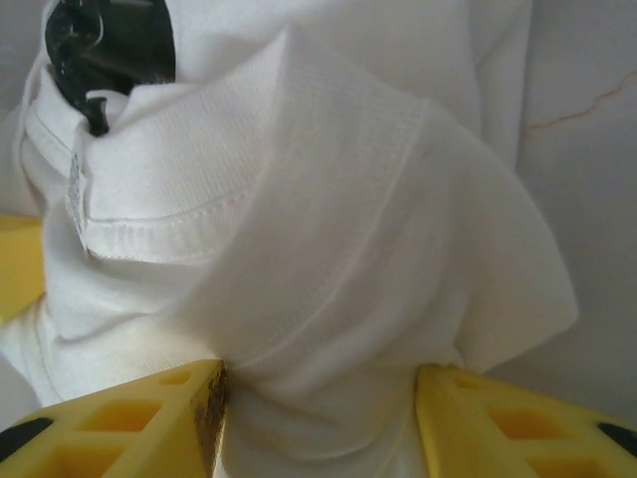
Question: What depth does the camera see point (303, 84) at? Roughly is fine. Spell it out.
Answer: Seven centimetres

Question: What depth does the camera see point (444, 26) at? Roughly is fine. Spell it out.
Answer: Eight centimetres

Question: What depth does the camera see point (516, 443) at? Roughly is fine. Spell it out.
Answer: Six centimetres

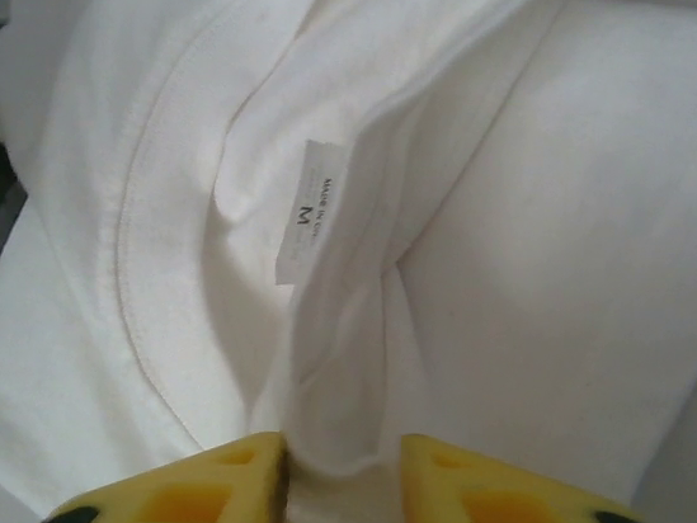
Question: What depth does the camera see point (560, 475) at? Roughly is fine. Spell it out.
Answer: Eleven centimetres

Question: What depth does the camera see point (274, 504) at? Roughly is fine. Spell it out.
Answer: Eight centimetres

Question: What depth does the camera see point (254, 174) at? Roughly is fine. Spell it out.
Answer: Thirteen centimetres

